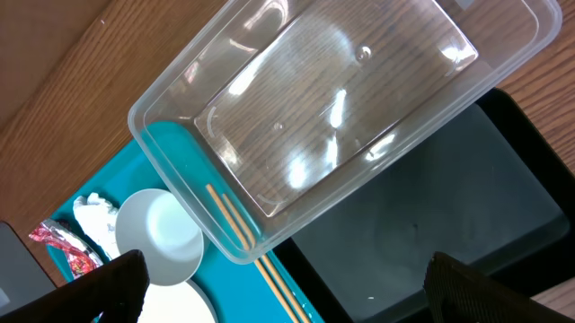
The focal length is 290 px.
The depth at pixel (81,260) is 41.5 centimetres.
By my estimate, pixel (216,209) is 35.9 centimetres from the camera.
Of pixel (362,203) and pixel (39,152), the one in front from the camera's view is pixel (362,203).
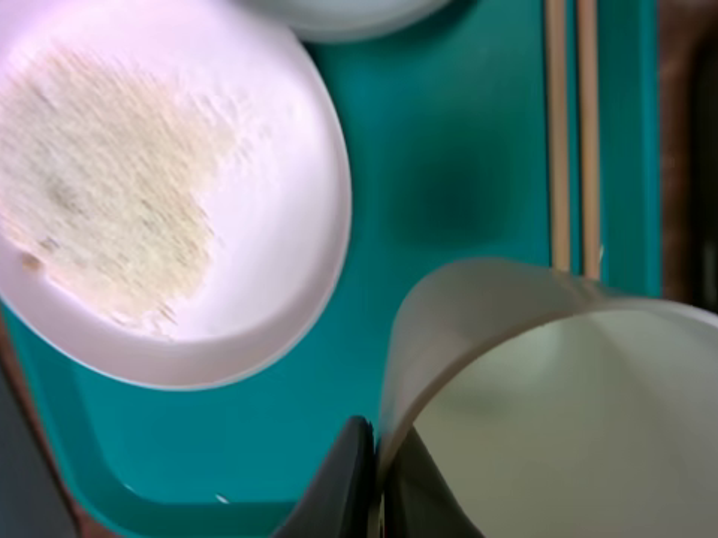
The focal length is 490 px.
The depth at pixel (563,117) is 18.6 centimetres.
By my estimate, pixel (474,166) is 19.9 centimetres from the camera.
Of pixel (548,435) and pixel (23,124), the one in front from the camera's view is pixel (548,435).
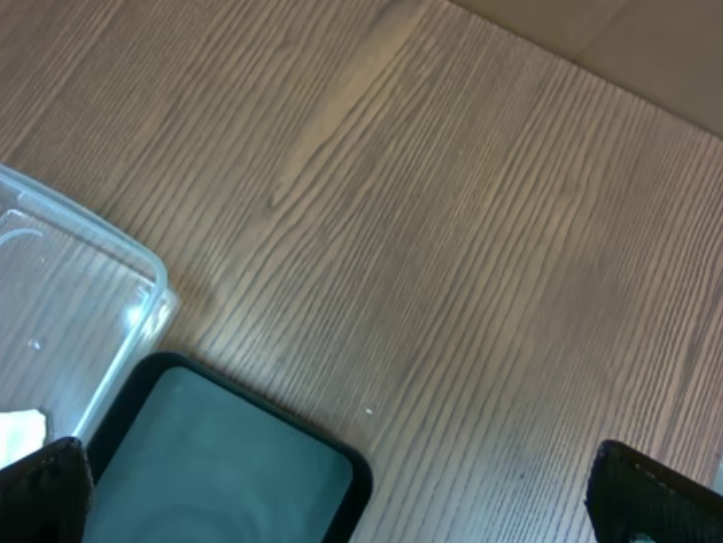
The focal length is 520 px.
The depth at pixel (119,274) is 40.5 centimetres.
By my estimate, pixel (506,477) is 40.5 centimetres from the camera.
Of pixel (12,150) and pixel (709,142), the one in front from the camera's view is pixel (12,150).
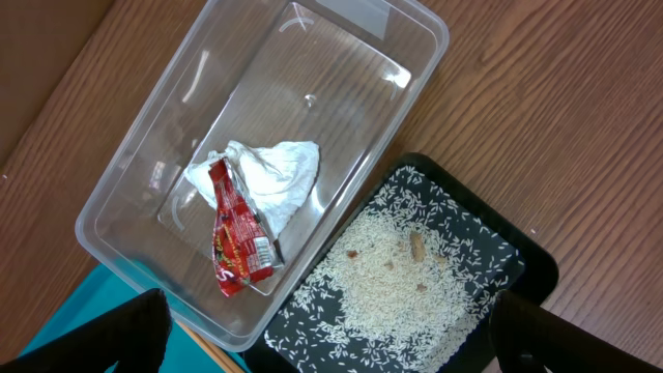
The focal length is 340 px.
The depth at pixel (59,104) is 39.6 centimetres.
By my estimate, pixel (196,176) is 35.4 centimetres from the camera.
